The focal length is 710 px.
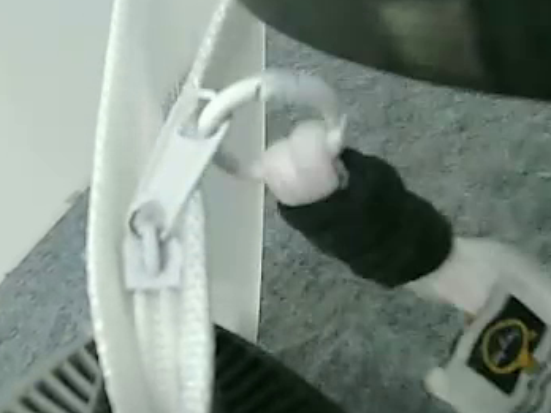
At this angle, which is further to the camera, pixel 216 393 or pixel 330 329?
pixel 330 329

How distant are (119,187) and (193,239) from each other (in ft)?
0.055

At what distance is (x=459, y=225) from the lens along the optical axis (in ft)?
0.934

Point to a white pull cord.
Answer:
[281, 108]

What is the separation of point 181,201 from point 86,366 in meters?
0.031

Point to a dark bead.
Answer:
[368,220]

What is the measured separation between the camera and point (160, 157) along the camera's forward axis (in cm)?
12.3

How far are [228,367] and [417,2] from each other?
65mm

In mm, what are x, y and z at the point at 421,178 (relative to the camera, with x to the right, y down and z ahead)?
(61, -12, 306)

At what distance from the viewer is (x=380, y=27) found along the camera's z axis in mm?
83

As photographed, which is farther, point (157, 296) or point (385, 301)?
point (385, 301)

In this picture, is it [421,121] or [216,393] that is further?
[421,121]

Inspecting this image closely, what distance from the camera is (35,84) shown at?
45.2cm

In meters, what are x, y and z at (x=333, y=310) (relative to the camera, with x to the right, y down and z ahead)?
(0.023, 0.041, 0.285)

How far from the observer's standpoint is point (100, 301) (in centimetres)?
11.2

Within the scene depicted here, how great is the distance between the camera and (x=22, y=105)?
451mm

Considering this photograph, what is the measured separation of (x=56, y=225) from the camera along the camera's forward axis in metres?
0.411

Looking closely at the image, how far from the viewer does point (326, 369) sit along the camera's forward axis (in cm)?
27.1

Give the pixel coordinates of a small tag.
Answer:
[520, 352]

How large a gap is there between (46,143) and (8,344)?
0.514 ft

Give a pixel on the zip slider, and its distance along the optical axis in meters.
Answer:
[155,220], 0.119 meters
